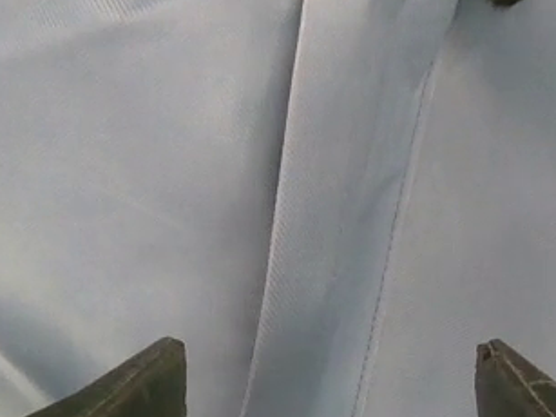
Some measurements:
depth of pixel <115, 376>: 0.124 metres
pixel <450, 345> → pixel <115, 376> length: 0.118 metres
depth at pixel <450, 345>: 0.210 metres
range to pixel <459, 329>: 0.208 metres
3D dist pixel <555, 359> to pixel <379, 329>: 0.053 metres
